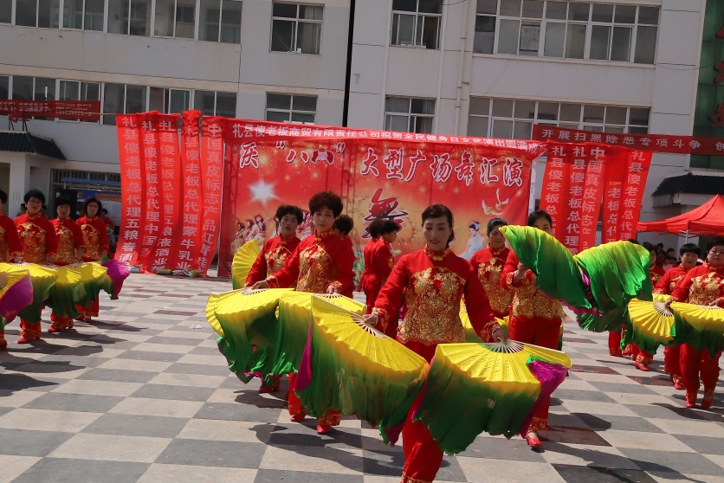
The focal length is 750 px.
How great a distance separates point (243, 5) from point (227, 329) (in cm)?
1685

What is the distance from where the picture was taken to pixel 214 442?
4.31 meters

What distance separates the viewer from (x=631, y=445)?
16.3 feet

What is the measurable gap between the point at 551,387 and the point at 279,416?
2.24 m

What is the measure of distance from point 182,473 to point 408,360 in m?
1.35

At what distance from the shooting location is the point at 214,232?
46.9ft

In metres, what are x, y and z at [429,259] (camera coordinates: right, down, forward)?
(0.34, 0.09, 3.84)

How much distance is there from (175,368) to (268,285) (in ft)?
6.20

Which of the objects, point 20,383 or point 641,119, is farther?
point 641,119

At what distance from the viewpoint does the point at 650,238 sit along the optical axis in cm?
1974

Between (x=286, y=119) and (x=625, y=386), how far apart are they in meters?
14.3

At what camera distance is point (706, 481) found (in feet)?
13.9

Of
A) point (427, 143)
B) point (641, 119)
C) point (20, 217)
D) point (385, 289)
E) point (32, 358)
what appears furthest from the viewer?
point (641, 119)

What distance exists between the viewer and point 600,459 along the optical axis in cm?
459

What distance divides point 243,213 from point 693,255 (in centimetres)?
875

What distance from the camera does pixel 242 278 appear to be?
620 cm

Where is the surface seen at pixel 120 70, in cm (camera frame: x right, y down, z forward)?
(-631, -444, 1995)

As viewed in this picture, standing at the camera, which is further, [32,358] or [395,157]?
[395,157]

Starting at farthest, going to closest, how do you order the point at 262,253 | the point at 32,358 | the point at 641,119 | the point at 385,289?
the point at 641,119
the point at 32,358
the point at 262,253
the point at 385,289

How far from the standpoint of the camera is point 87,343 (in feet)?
24.2

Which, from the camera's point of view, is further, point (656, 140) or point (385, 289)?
point (656, 140)

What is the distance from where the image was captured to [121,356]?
22.3 feet

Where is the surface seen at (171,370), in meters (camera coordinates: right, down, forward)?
(-1.62, 1.10, 6.33)
